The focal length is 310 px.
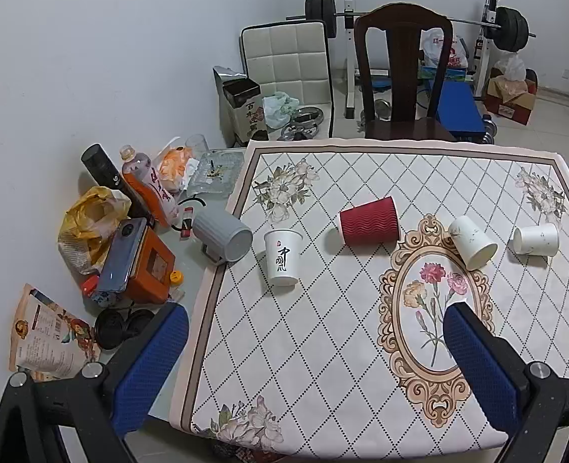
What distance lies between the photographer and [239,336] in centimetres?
52.6

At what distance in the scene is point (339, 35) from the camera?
6.367ft

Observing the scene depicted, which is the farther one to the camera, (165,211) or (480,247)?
(165,211)

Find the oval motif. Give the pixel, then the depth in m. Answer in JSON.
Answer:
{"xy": [435, 321], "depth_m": 0.468}

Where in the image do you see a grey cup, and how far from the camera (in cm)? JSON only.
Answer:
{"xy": [223, 236], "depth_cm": 56.6}

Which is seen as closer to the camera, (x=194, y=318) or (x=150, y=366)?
(x=150, y=366)

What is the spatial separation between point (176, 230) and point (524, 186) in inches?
33.44

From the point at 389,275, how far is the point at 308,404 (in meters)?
0.269

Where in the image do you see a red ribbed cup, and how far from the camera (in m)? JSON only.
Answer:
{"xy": [369, 221], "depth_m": 0.531}

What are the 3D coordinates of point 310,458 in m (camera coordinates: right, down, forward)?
(0.032, 0.363, 0.395)

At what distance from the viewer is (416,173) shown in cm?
65.9

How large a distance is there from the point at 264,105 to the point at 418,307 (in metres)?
1.065

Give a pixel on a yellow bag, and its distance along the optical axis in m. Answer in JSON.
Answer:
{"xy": [89, 220], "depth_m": 0.527}

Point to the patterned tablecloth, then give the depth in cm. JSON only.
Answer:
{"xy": [312, 325], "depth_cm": 51.3}

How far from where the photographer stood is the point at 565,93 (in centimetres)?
170.9

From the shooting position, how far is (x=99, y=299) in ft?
1.873

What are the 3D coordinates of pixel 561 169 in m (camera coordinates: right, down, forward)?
(0.746, -0.157, 0.573)

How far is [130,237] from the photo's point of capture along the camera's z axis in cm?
53.9

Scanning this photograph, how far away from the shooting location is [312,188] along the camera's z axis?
27.13 inches

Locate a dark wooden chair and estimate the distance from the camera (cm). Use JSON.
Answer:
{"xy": [400, 74], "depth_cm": 110.5}

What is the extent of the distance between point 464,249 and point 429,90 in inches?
65.16

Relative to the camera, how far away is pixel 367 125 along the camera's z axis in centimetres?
129.9

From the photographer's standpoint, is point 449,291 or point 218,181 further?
point 218,181
